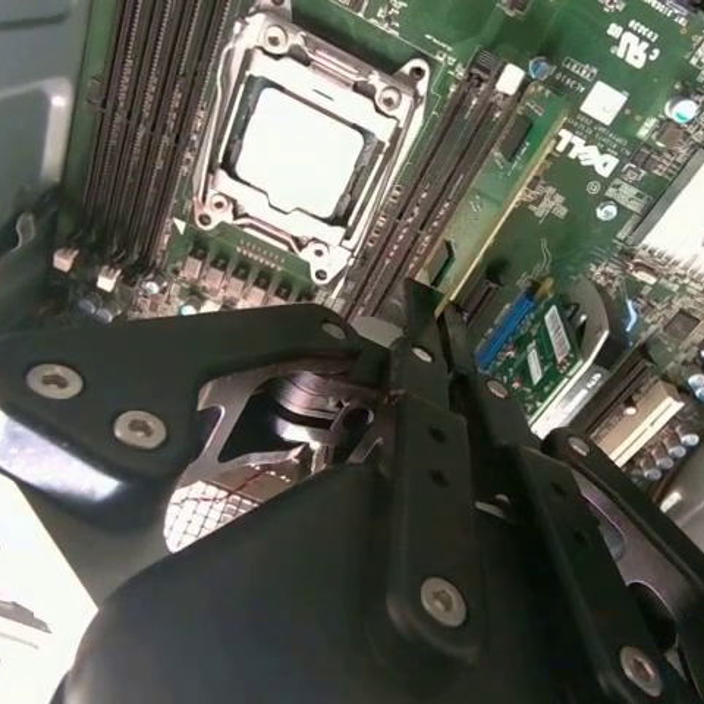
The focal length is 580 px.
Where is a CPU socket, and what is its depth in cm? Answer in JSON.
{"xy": [313, 131], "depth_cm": 22.3}
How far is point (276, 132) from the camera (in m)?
0.23
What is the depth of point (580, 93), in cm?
21.3
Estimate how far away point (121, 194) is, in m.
0.25
